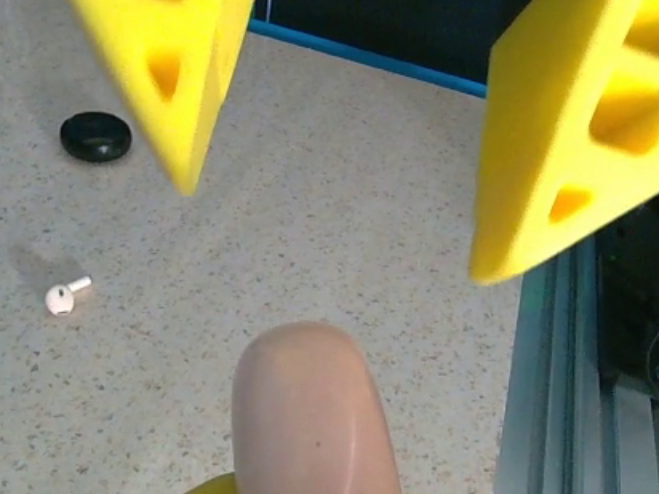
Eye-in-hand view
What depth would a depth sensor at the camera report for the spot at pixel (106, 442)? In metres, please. Looks like 0.273 m.
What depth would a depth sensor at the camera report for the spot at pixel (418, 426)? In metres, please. Looks like 0.308 m.
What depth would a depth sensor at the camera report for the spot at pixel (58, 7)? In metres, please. Looks like 0.661 m.
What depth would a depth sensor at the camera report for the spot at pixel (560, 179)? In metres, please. Looks like 0.087 m.
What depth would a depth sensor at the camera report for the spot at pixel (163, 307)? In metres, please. Looks like 0.345 m.
